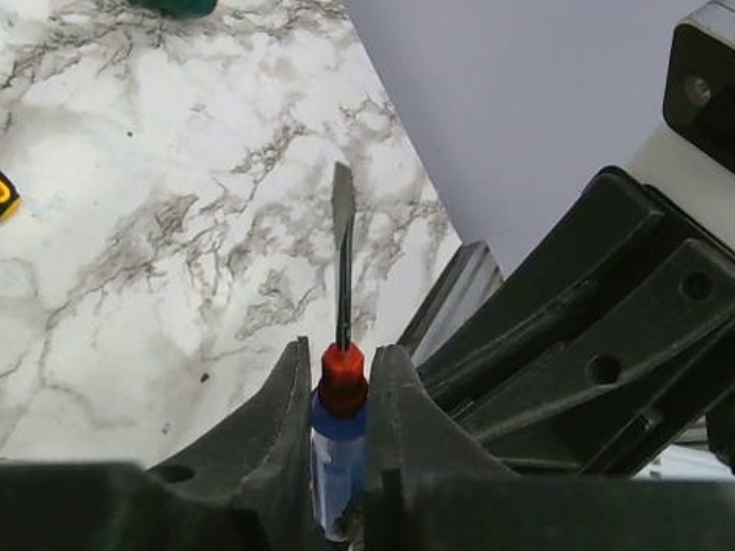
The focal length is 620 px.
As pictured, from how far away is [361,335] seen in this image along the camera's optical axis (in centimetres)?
52.6

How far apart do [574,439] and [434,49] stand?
520mm

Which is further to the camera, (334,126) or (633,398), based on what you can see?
(334,126)

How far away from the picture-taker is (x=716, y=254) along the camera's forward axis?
0.536 feet

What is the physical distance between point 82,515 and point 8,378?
31.7cm

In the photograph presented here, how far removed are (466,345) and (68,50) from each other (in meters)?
0.319

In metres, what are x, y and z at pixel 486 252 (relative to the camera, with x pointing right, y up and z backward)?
(0.144, 0.027, -0.738)

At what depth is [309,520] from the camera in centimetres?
10.5

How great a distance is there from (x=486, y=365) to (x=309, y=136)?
1.274 ft

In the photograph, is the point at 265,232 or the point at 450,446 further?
the point at 265,232

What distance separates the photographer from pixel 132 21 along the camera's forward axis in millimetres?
407

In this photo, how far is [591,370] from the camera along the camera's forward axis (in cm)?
16.5

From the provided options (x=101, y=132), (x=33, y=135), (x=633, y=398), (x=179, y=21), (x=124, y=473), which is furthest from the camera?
(x=179, y=21)

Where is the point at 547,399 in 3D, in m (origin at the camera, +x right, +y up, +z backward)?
(0.049, -0.034, -0.164)

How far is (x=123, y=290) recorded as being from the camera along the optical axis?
0.361m

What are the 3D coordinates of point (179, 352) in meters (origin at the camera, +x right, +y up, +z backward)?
(-0.117, -0.048, -0.382)

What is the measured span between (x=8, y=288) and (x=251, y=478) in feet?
0.967

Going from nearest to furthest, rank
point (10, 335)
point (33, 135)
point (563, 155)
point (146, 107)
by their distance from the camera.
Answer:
1. point (10, 335)
2. point (33, 135)
3. point (146, 107)
4. point (563, 155)

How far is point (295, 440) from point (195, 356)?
31.9 cm

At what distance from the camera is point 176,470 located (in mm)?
74

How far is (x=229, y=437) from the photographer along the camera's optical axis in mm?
89

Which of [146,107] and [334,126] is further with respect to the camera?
[334,126]

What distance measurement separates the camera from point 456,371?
0.177 m
